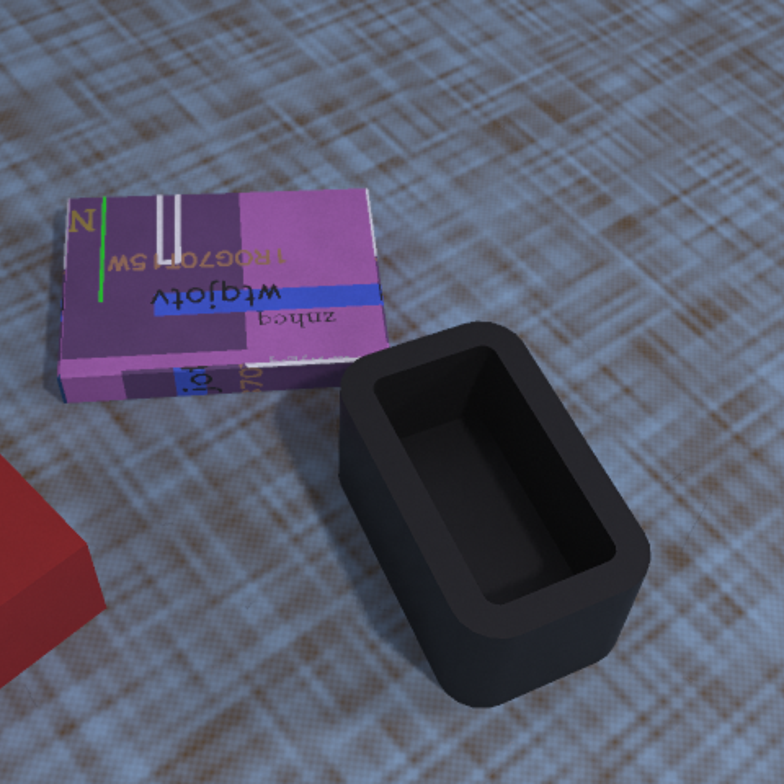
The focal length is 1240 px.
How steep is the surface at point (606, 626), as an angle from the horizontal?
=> 90 degrees.
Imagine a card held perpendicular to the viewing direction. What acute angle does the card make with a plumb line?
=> 53 degrees.
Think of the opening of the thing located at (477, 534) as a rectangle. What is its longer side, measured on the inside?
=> 0.066 m.
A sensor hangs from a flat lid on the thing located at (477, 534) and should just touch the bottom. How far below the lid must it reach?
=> 0.030 m.
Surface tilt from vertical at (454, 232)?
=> 90 degrees.
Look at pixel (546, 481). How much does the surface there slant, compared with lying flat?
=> 90 degrees.
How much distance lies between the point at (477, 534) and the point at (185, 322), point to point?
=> 0.100 m.
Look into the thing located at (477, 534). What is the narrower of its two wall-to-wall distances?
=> 0.033 m.
